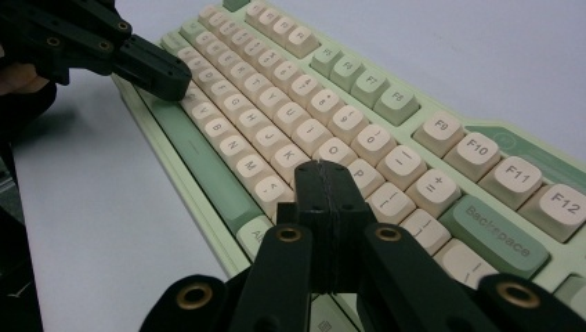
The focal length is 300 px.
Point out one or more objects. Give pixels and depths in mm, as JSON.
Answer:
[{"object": "green Backspace key", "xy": [499, 235], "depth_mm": 118}]

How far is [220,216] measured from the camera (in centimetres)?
15.2

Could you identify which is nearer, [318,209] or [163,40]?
[318,209]

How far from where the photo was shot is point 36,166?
0.23 m

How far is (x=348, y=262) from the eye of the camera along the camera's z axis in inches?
2.99

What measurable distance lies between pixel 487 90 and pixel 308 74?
4.64 inches

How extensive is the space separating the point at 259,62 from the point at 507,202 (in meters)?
0.17

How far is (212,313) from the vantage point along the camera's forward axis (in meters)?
0.05

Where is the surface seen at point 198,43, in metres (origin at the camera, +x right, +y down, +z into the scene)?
(-0.074, -0.098, 0.238)

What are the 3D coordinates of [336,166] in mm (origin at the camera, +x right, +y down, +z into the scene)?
(16, 0, 108)

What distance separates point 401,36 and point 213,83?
0.506ft

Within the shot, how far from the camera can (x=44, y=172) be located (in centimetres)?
22.2

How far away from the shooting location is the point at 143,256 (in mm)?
169

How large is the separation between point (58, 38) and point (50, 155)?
12.2cm

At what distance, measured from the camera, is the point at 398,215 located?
0.437 feet

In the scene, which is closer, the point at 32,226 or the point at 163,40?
the point at 32,226

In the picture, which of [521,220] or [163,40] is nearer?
[521,220]

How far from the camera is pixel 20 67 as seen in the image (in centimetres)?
18.5
